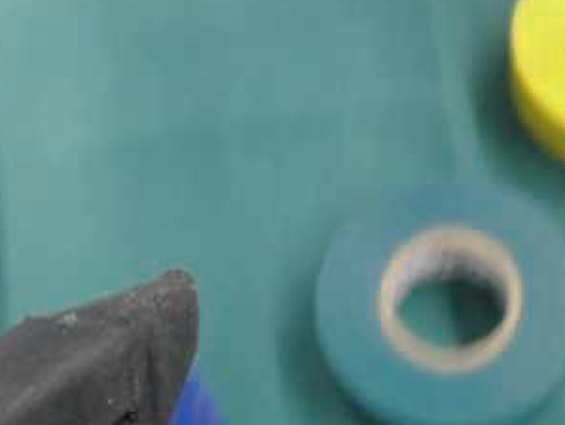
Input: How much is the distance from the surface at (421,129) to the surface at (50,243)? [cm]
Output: 11.2 cm
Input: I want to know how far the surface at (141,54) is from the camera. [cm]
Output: 37.8 cm
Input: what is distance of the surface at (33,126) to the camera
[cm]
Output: 37.0 cm
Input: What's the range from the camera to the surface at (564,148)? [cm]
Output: 34.3 cm
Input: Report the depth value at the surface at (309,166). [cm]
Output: 35.5 cm
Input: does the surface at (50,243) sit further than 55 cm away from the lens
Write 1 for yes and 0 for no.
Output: 0
